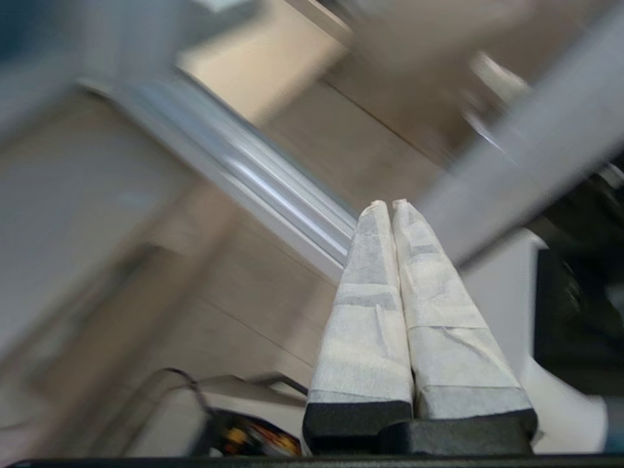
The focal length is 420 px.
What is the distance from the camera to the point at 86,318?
1.236 ft

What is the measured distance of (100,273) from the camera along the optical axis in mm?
394

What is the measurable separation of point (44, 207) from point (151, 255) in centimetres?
9.9

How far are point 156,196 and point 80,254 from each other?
97mm

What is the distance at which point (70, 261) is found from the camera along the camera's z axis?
390 millimetres

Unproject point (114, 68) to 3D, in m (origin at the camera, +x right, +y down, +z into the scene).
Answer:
(-0.198, -0.167, 0.449)

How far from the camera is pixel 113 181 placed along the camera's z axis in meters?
0.451

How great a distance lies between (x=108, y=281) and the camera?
395mm

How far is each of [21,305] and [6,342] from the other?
0.100 ft

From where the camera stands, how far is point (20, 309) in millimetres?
357

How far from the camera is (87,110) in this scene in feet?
1.515

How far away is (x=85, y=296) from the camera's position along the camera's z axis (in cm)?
38.0

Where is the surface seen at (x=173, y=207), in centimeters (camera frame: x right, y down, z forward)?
(-14.7, -2.8, 46.5)

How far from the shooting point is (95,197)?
17.04 inches

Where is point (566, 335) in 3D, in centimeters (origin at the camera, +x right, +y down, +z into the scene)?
(13.1, 5.2, 20.5)
